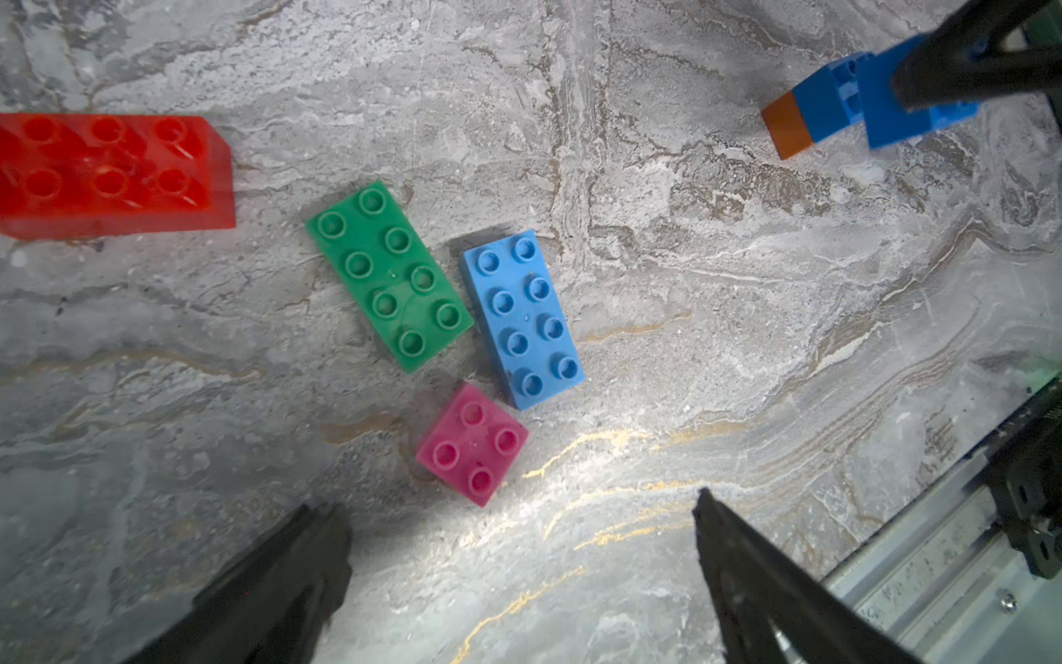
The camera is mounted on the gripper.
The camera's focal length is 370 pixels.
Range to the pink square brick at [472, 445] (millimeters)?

Somewhere near 139 millimeters.

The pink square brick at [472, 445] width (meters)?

I'd say 0.032 meters.

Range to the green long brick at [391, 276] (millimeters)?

It's about 137 millimeters away.

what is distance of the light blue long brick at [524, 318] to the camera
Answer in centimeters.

Around 15.1 centimeters.

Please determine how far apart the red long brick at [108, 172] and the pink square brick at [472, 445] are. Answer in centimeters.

Just about 14.3 centimeters.

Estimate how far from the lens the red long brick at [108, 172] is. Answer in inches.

Roughly 4.6 inches.

